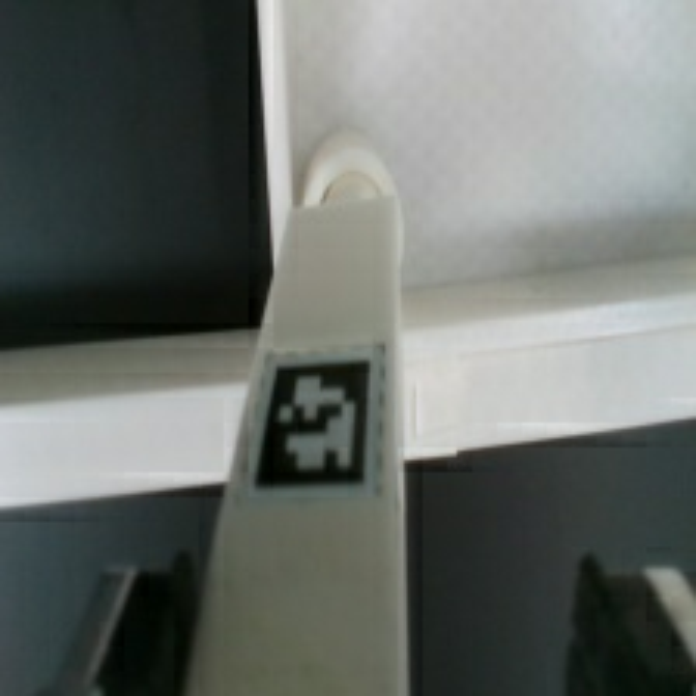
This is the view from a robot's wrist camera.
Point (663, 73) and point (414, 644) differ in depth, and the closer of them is point (663, 73).
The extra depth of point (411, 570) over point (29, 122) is 5.2 cm.
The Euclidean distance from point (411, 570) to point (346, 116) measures 11.6 cm.
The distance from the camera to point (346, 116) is 17.4 cm.
